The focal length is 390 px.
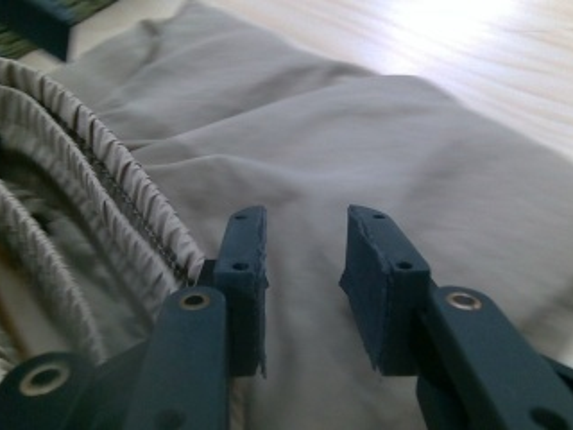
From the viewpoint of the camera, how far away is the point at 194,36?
8.96 inches

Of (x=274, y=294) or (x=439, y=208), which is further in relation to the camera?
(x=439, y=208)

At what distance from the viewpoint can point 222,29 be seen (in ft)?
0.748

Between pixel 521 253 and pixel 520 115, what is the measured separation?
4.06 inches

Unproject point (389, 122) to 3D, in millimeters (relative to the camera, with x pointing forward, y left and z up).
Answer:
(174, -45, 41)

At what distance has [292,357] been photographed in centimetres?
10.4

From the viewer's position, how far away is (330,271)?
0.121 metres

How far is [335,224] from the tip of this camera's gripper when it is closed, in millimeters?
23

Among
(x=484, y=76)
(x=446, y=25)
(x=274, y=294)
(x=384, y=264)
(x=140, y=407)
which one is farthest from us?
(x=446, y=25)

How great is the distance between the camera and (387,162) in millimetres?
160

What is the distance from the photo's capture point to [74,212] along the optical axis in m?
0.156

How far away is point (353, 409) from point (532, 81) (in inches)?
8.43

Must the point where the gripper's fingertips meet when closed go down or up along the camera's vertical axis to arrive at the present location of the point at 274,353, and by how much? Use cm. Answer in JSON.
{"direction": "down", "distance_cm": 3.1}

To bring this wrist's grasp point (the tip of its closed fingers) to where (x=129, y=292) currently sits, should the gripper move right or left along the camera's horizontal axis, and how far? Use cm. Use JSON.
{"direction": "left", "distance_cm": 5.7}

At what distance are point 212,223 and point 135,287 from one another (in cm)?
3.8

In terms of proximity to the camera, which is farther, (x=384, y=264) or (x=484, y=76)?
(x=484, y=76)

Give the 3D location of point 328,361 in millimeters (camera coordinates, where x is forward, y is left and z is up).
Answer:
(104, -11, -39)

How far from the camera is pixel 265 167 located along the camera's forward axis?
0.529 ft

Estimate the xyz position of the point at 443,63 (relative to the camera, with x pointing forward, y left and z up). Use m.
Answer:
(0.241, -0.096, 0.093)

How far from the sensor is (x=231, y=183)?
0.157m

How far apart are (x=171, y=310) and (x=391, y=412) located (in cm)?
6.7

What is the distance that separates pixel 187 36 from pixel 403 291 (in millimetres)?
212

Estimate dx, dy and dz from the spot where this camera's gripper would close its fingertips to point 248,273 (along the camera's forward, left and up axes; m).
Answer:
(-0.039, 0.012, -0.005)

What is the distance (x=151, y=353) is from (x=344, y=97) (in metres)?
0.161

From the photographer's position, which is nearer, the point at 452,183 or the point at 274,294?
the point at 274,294

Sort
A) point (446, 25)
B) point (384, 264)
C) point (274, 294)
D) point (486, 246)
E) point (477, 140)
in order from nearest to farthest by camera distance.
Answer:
1. point (384, 264)
2. point (274, 294)
3. point (486, 246)
4. point (477, 140)
5. point (446, 25)

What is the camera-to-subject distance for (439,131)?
16.7 centimetres
